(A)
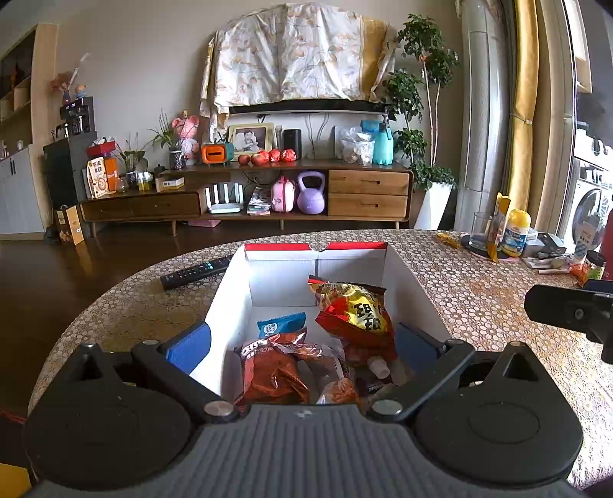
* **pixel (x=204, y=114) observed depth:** 65.7 inches.
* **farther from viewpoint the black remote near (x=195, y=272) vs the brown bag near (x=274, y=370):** The black remote.
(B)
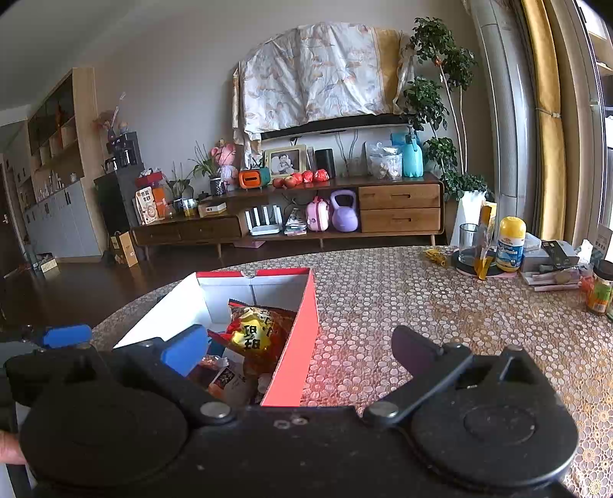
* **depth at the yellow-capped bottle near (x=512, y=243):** 18.0 inches.
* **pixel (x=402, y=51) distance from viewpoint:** 53.3 inches.
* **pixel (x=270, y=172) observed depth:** 79.8 inches.
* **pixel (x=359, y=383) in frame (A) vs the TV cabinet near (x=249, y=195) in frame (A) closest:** Pixel (x=359, y=383) in frame (A).
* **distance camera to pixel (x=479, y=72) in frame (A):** 48.0 inches.
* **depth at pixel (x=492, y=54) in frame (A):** 43.5 inches.
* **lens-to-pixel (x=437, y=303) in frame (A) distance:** 16.9 inches.
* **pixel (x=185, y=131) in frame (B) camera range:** 81.5 inches.
